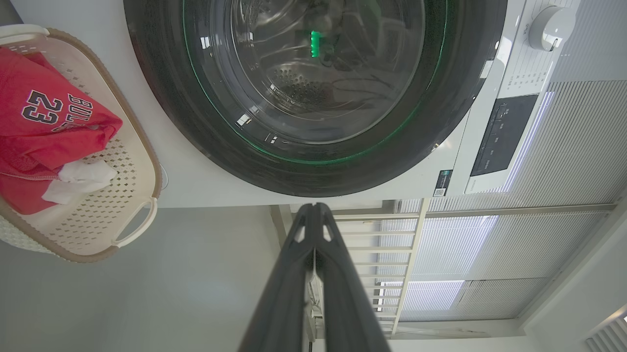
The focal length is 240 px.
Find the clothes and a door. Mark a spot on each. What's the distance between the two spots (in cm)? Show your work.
Clothes: pixel (43, 122), depth ~ 27.3 cm
Door: pixel (196, 122), depth ~ 38.4 cm
Offset across the image ~ 13.8 cm
Depth offset = 38.4 - 27.3 = 11.1 cm
Total distance = sqrt(offset across the image**2 + depth offset**2) = sqrt(13.8**2 + 11.1**2) = 17.7 cm
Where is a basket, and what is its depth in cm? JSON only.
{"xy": [142, 142], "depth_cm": 45.0}
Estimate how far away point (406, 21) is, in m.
0.327
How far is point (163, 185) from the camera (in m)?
0.518
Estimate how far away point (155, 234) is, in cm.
64.3
